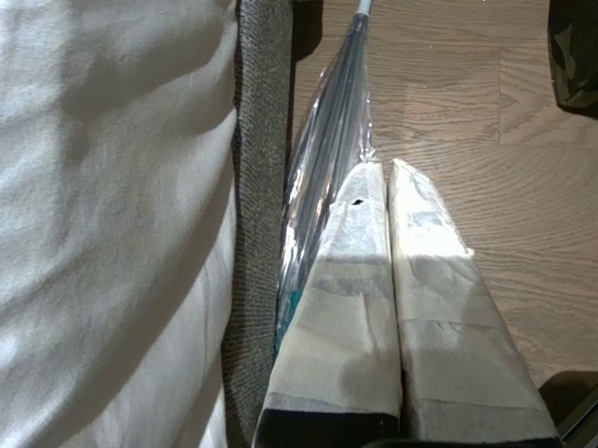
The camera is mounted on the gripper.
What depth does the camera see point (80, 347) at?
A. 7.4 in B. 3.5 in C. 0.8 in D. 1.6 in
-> A
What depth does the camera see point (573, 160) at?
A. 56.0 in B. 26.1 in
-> B
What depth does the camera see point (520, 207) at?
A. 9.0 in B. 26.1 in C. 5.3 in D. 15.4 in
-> B
